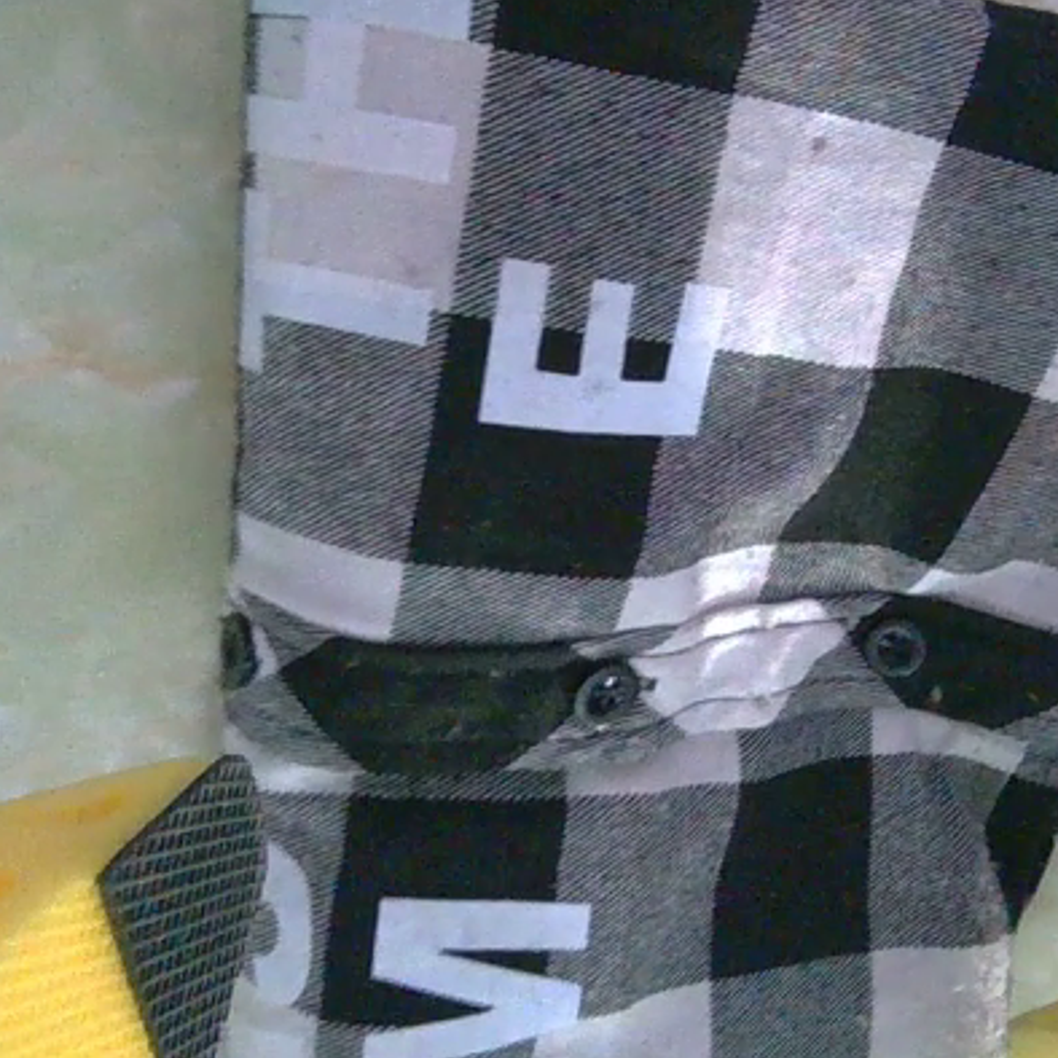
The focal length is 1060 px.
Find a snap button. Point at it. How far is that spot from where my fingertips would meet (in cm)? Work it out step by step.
Where the fingertips would meet: at (664, 748), depth: about 9.5 cm
Snap button: at (608, 694), depth: about 17.9 cm
Forward = object depth - fingertip depth = 17.9 - 9.5 = 8.4 cm
Right of the fingertips: about -0.9 cm
Down from the fingertips: about 1.7 cm
Total distance = sqrt(forward^2 + right^2 + down^2) = sqrt(8.4^2 + (-0.9)^2 + 1.7^2) = 8.6 cm
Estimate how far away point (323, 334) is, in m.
0.152
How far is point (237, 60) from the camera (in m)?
0.190
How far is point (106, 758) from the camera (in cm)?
19.4
